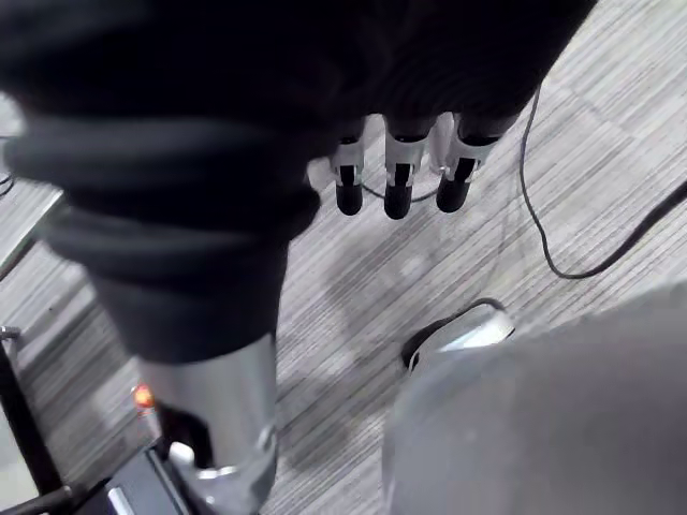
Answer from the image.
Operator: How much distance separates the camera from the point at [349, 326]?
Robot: 57.9 cm
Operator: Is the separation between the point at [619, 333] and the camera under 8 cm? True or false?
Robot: False
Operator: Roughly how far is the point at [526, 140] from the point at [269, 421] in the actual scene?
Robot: 62.5 cm
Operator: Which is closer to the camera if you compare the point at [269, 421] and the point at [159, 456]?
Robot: The point at [269, 421]
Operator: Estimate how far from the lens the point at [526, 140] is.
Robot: 55.9 cm
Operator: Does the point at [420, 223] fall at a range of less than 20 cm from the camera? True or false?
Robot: False
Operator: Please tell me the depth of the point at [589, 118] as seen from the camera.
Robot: 54.0 cm
